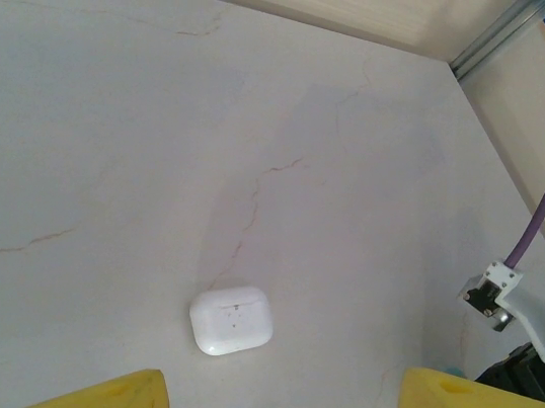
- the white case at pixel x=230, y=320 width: 6 centimetres
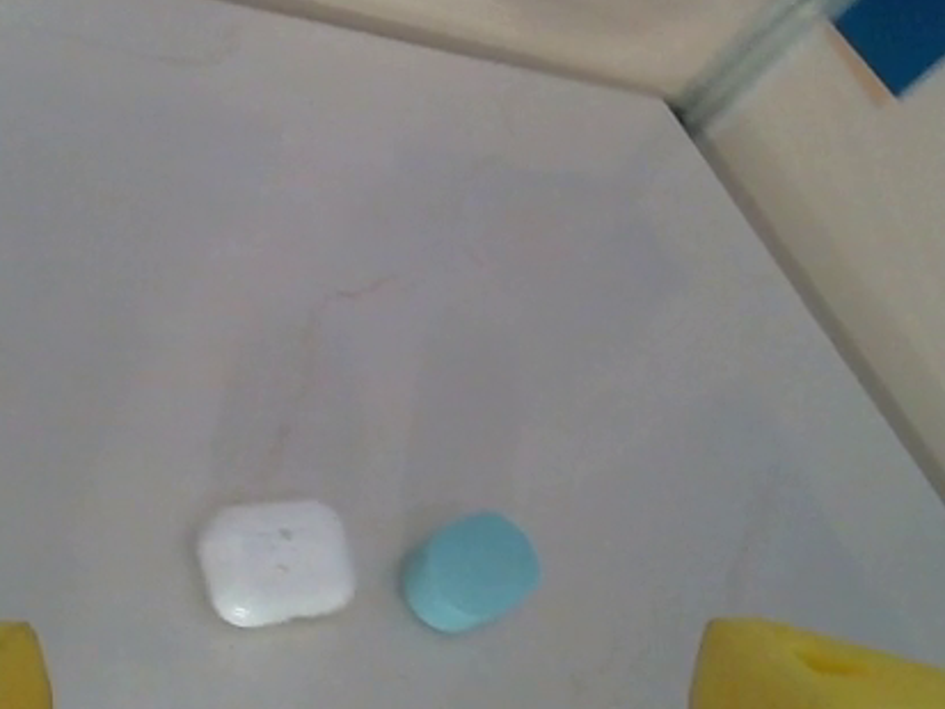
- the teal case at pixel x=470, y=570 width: 4 centimetres
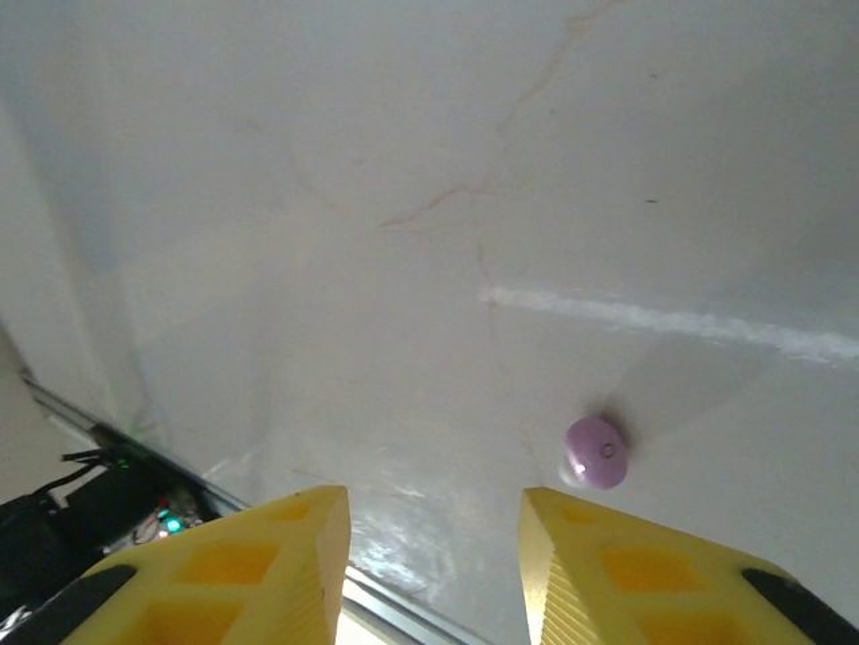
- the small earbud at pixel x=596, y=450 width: 2 centimetres
